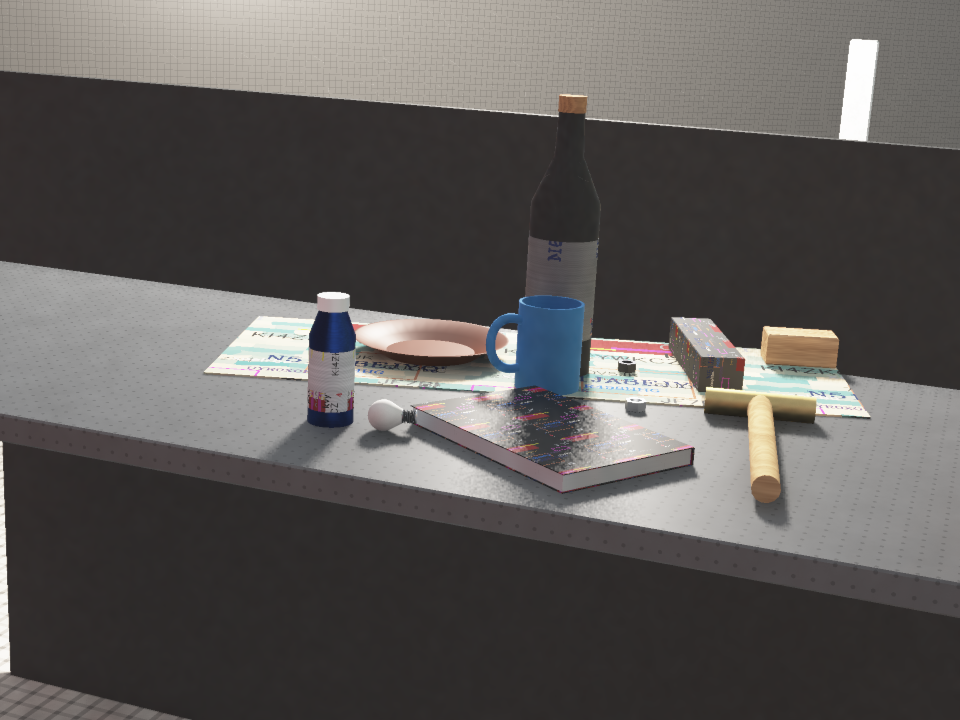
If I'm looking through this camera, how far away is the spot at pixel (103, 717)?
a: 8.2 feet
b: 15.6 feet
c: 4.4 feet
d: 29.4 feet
a: 8.2 feet
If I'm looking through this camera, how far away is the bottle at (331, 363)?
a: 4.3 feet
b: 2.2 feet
a: 4.3 feet
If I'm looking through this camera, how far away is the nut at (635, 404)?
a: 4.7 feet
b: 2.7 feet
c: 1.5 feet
a: 4.7 feet
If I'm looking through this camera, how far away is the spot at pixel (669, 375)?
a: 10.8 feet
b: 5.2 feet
b: 5.2 feet
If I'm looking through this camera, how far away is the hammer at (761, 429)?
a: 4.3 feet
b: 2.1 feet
a: 4.3 feet
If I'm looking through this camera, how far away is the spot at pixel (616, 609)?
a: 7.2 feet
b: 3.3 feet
a: 7.2 feet
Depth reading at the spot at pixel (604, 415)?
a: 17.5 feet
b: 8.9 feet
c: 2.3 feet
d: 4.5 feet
d: 4.5 feet
